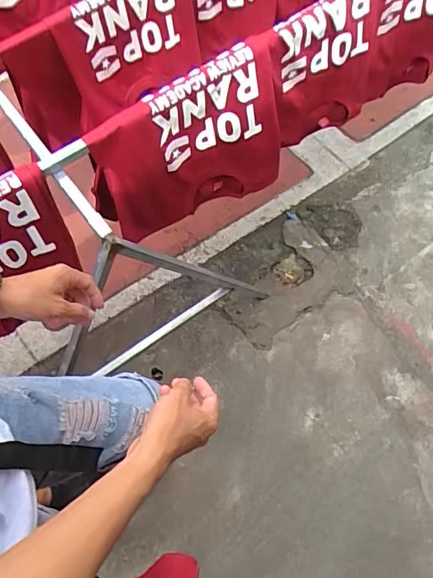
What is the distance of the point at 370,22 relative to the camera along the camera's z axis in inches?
40.78

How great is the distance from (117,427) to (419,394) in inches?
39.54

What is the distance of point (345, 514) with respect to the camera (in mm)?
1223

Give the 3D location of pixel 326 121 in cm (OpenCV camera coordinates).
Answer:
(26.5, -40.4, 113.6)

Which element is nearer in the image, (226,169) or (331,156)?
(226,169)

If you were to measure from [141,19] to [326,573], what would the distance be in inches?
54.69

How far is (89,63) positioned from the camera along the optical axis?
3.331ft

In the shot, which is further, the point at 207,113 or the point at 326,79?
the point at 326,79

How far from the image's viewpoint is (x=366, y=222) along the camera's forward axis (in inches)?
60.53

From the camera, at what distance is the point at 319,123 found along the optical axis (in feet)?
3.694

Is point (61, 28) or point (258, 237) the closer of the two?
point (61, 28)

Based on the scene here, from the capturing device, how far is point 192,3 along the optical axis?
1.114 m

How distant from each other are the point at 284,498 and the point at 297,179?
0.995 metres

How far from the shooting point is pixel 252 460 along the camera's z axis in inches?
49.14

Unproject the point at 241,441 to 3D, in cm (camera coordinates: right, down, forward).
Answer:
(6.7, 41.2, 126.2)

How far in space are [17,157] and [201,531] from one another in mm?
1020

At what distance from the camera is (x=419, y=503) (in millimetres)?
1248

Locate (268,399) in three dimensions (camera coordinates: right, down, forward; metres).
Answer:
(0.148, 0.313, 1.324)

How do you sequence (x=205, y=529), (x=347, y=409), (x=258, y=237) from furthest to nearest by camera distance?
(x=258, y=237), (x=347, y=409), (x=205, y=529)

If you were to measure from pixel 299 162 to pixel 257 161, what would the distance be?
1.907 ft

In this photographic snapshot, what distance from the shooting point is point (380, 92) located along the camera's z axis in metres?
1.222

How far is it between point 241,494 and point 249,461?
0.277ft

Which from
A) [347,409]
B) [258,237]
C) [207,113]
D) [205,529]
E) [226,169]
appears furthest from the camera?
[258,237]
